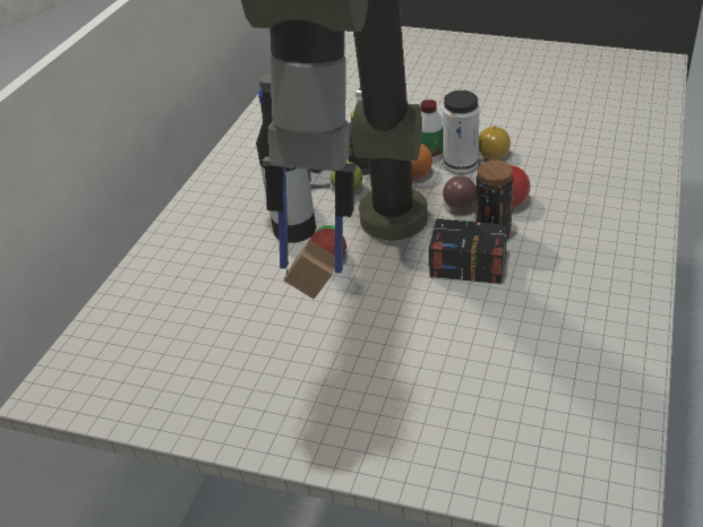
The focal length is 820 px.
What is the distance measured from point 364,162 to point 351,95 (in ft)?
1.000

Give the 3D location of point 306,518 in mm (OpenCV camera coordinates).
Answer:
(-107, 623, 2034)

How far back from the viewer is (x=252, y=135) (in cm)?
170.8

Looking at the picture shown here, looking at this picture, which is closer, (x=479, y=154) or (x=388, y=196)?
(x=388, y=196)

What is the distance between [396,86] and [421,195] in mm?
268

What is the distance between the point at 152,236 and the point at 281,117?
0.741m

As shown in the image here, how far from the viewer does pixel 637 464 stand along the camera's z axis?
1041mm

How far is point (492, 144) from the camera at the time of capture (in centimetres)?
153.2

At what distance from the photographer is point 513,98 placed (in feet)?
5.705

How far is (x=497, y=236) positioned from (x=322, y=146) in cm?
55.6

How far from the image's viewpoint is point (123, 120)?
156.9cm

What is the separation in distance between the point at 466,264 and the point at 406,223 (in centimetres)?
14.9

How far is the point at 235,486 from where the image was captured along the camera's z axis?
212.4cm

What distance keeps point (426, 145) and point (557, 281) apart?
0.405 m

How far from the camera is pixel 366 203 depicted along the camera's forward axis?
4.747ft

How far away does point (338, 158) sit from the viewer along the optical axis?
82.6 cm

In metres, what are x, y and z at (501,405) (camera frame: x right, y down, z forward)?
(0.210, 0.199, 1.134)

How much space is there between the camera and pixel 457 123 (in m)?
1.469

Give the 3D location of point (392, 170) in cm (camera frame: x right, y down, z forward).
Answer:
(6.8, -15.4, 134.8)
